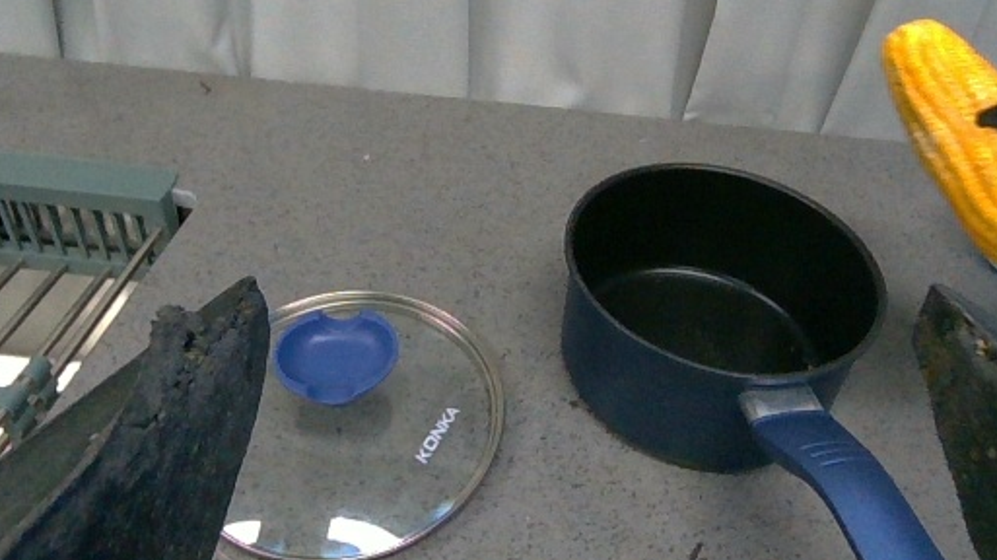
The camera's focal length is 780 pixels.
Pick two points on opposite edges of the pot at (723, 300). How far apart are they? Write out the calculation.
Real span ≈ 13.5 cm
Edge pixels: (737, 470), (875, 262)
Span in pixels = √((875 − 737)² + (470 − 262)²) = 250 px
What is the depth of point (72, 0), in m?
0.721
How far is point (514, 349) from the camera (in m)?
0.467
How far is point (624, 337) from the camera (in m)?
0.372
